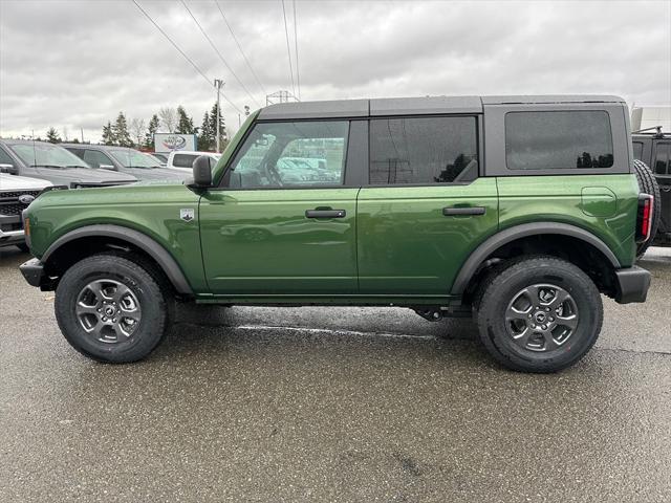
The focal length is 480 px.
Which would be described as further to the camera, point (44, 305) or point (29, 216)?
point (44, 305)

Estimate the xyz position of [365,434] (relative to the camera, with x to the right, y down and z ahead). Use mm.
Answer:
(166, 1015, 2646)

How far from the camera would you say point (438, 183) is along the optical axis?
10.6ft

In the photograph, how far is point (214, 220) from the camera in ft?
10.9

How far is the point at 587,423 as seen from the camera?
2740mm

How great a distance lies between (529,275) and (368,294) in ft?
3.62

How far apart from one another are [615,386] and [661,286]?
11.4 ft

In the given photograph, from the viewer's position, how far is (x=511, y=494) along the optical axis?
218 cm

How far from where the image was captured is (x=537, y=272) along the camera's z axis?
10.5 ft

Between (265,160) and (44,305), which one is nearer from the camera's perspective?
(265,160)

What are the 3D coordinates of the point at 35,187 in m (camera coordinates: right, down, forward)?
(-4.55, -0.98, 7.23)

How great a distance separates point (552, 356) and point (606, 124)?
5.28ft

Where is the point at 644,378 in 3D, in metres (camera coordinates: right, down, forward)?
(2.14, 0.88, 3.30)

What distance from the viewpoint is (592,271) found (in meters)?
3.51

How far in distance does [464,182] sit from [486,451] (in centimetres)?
168

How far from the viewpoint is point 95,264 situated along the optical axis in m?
3.40

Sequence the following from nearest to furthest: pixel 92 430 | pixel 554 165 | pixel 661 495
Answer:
pixel 661 495
pixel 92 430
pixel 554 165

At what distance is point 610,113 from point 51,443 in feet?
12.9

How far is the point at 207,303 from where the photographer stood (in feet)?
11.8

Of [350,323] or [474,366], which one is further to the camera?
[350,323]

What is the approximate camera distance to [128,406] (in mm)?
2939

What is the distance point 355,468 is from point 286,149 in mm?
2127

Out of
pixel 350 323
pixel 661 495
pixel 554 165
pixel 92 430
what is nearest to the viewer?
pixel 661 495
